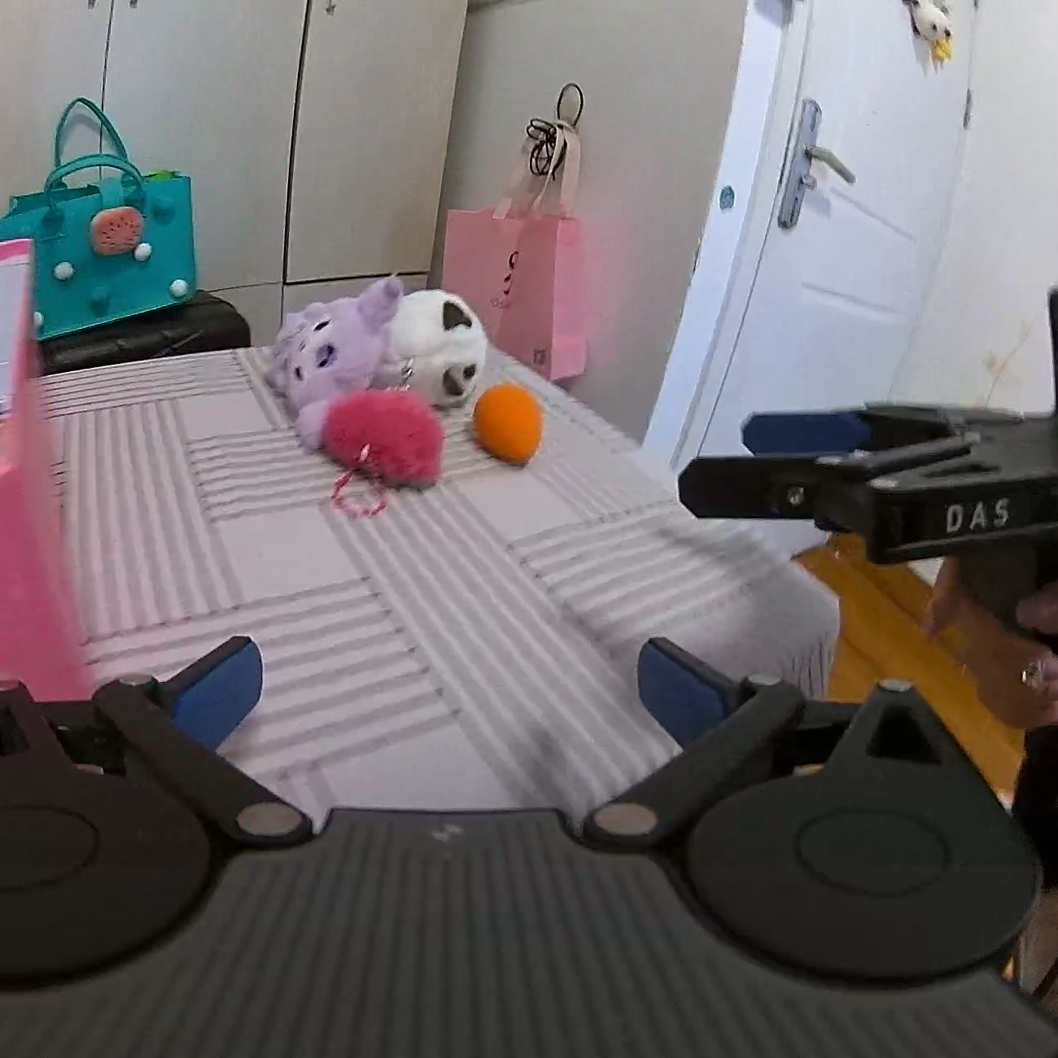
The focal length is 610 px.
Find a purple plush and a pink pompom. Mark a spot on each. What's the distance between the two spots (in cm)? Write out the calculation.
Purple plush: pixel (332, 347), depth ≈ 33.9 cm
Pink pompom: pixel (400, 431), depth ≈ 30.5 cm
Difference across the image ≈ 6.9 cm
Depth difference = 33.9 - 30.5 = 3.4 cm
Total distance = sqrt(difference across the image^2 + depth difference^2) = sqrt(6.9^2 + 3.4^2) = 7.7 cm
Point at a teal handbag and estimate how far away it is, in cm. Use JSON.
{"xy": [115, 244], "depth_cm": 69.3}
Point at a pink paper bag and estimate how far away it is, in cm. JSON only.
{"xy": [513, 259], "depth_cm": 96.8}
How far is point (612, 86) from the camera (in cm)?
76.9
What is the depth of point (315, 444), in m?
0.33
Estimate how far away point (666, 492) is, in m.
0.36
